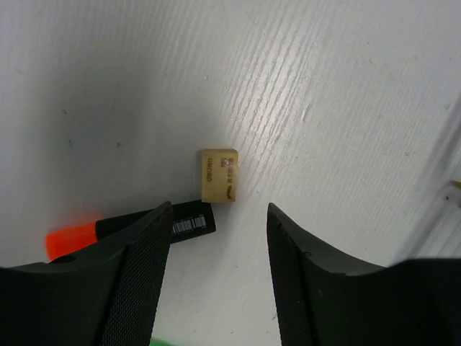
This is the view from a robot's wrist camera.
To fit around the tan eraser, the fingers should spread 21 mm.
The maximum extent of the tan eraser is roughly 33 mm.
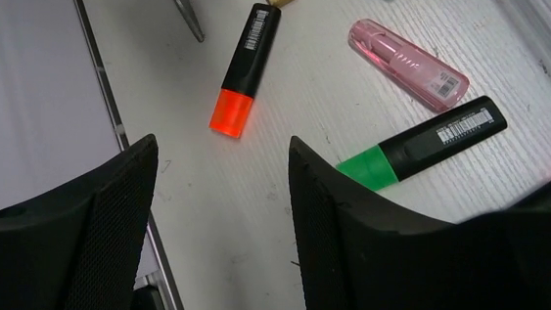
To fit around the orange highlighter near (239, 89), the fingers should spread 26 mm.
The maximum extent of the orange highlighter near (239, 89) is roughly 105 mm.
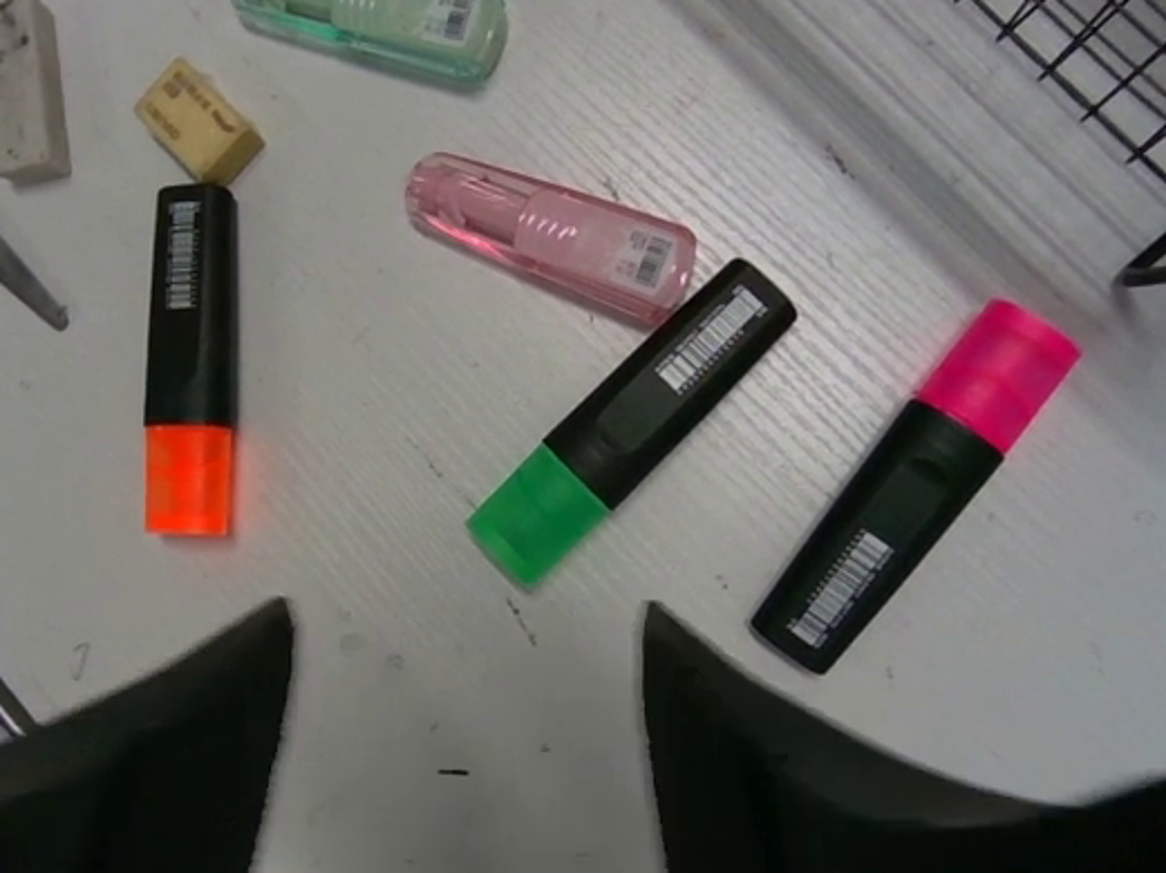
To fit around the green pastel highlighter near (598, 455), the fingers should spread 26 mm.
